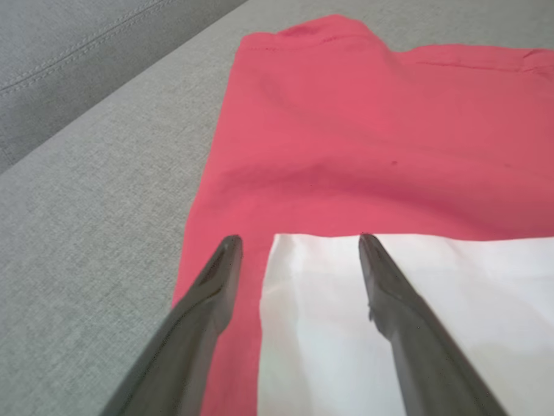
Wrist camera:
In this photo, of the surface at [26, 124] and the surface at [283, 66], the one closer to the camera is the surface at [283, 66].
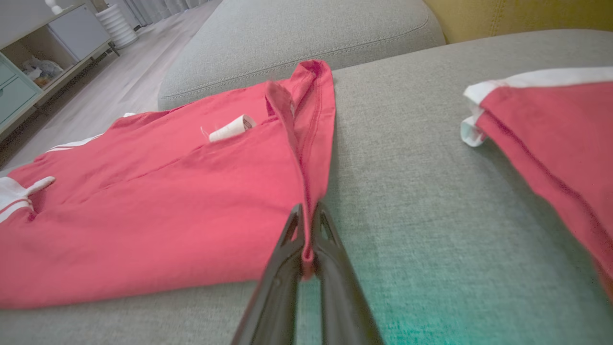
In this photo, of the surface at [448, 29] and the surface at [139, 12], the one closer to the camera is the surface at [448, 29].
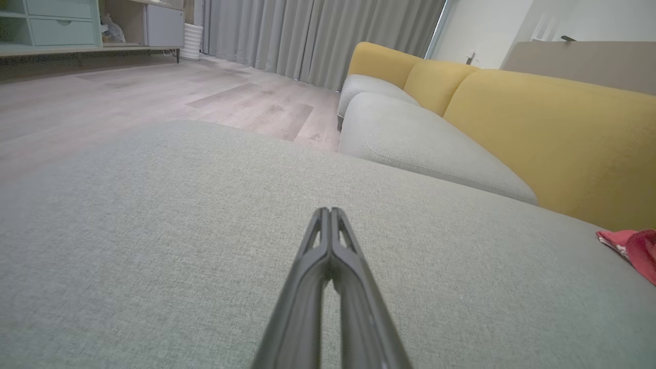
In this photo, of the surface at [203, 67] and the surface at [534, 263], the one closer to the camera is the surface at [534, 263].
